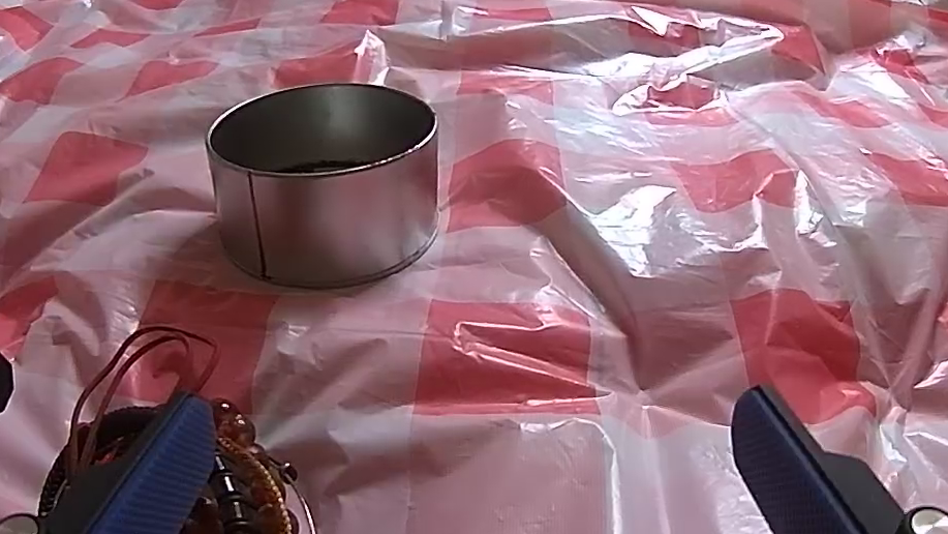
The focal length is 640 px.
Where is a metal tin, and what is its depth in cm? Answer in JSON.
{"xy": [328, 177], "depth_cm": 22.6}
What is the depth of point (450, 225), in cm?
28.4
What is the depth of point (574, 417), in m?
0.186
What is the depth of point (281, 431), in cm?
18.6
